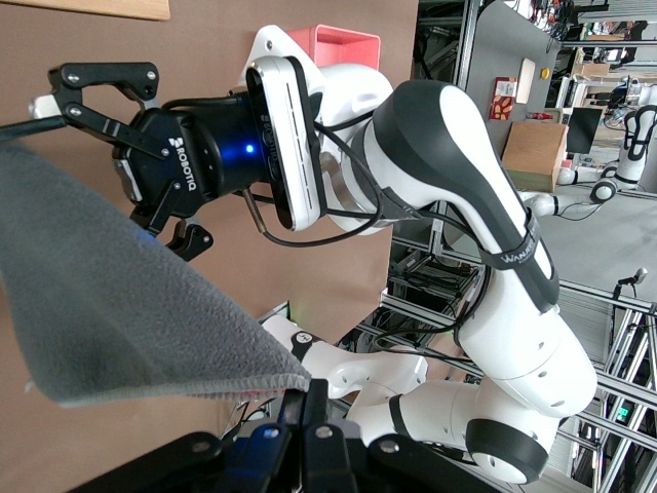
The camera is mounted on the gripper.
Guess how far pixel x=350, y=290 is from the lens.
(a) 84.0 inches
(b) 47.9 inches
b
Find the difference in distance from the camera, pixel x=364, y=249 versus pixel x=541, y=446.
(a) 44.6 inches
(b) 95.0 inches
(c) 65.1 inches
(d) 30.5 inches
d
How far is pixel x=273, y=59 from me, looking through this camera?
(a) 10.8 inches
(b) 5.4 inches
a
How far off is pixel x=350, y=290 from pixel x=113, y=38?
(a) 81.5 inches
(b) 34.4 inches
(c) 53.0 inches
b
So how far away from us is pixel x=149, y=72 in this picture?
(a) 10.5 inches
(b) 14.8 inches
a
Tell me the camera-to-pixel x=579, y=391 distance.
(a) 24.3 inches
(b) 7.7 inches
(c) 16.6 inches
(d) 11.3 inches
c
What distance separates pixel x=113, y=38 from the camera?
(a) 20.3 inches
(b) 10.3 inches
a
